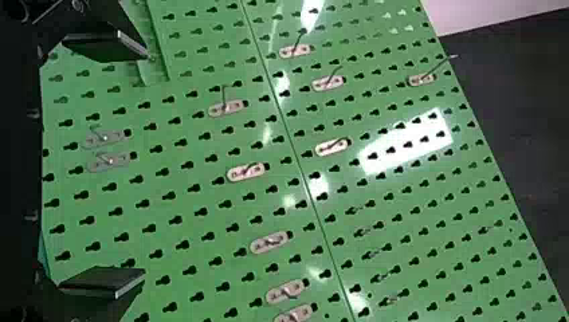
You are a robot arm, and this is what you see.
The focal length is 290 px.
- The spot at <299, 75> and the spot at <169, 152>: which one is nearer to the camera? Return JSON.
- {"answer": "spot at <169, 152>"}
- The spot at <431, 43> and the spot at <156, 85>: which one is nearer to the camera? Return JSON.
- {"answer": "spot at <156, 85>"}
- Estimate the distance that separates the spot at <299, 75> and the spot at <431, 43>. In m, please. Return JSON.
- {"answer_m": 0.365}
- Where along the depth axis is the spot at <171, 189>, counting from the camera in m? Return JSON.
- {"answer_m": 0.533}
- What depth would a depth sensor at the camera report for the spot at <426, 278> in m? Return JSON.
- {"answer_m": 0.583}
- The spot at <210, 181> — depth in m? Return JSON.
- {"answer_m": 0.549}
